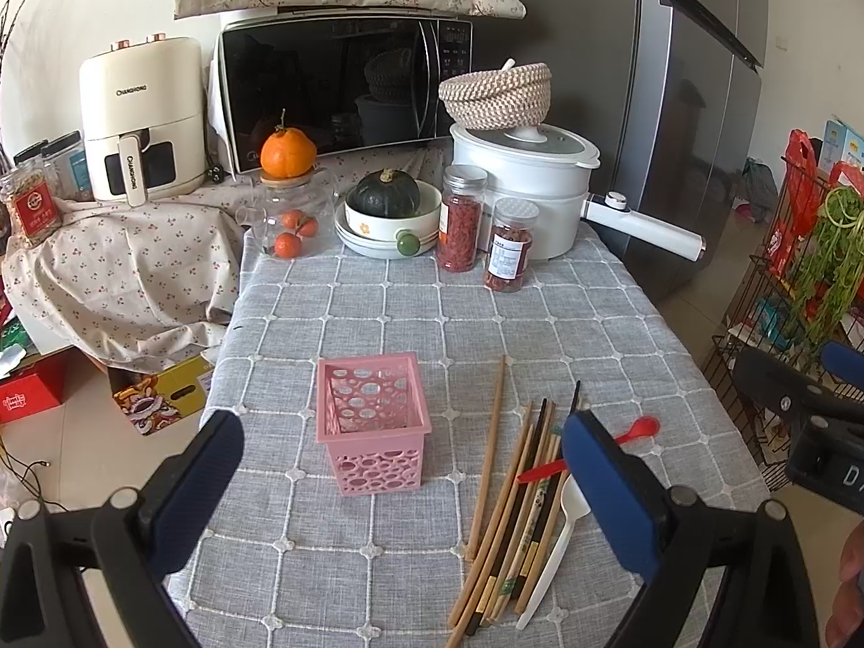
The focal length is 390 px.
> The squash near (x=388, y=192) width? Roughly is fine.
10 centimeters
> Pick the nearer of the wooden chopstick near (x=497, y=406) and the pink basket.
the pink basket
